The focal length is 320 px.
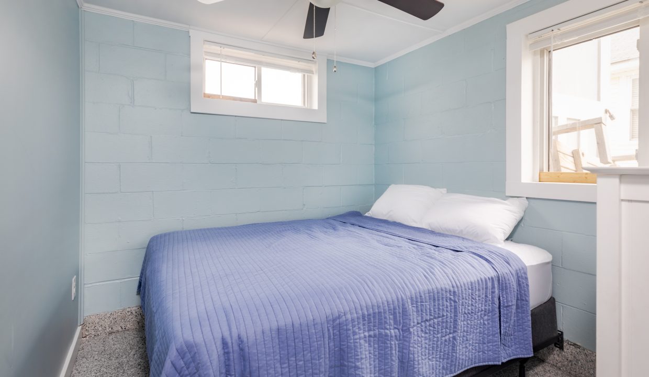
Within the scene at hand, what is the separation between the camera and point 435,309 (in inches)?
52.8

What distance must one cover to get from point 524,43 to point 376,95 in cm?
153

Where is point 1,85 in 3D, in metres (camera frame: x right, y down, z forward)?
(-0.98, -0.31, 0.98)

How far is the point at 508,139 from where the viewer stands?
2.22 m

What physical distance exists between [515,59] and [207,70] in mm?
2406

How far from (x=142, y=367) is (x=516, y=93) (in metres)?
2.90

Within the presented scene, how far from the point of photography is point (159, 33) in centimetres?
248

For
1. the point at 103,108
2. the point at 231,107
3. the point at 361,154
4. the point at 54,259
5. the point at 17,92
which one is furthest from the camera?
the point at 361,154

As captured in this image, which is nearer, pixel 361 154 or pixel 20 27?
pixel 20 27

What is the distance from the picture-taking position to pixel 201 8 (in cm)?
229

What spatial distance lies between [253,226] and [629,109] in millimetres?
2489

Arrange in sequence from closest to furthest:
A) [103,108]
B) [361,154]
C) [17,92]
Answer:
1. [17,92]
2. [103,108]
3. [361,154]

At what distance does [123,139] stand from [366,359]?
89.1 inches

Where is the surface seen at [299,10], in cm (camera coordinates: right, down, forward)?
(-18, -126, 229)

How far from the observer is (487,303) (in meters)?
1.50

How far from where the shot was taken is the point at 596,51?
1.96 meters

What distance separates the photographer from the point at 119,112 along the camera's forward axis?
236 centimetres

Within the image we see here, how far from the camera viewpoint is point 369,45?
117 inches

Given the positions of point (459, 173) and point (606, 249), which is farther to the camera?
point (459, 173)

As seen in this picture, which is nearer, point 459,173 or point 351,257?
point 351,257

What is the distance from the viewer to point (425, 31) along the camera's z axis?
2.67 meters

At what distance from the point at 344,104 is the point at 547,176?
1902 mm

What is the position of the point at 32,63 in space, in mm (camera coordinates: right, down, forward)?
(-1146, -489, 1264)
